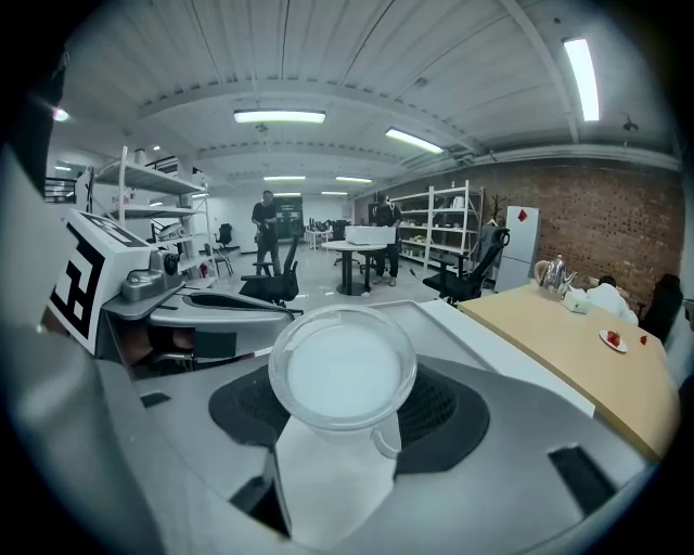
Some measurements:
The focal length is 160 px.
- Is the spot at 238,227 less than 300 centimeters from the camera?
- No
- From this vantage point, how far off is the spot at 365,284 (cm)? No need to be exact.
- 263 centimeters
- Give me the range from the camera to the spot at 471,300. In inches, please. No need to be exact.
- 24 inches
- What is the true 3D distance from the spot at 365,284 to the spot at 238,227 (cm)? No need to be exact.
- 573 centimeters
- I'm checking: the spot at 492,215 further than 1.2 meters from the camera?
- Yes
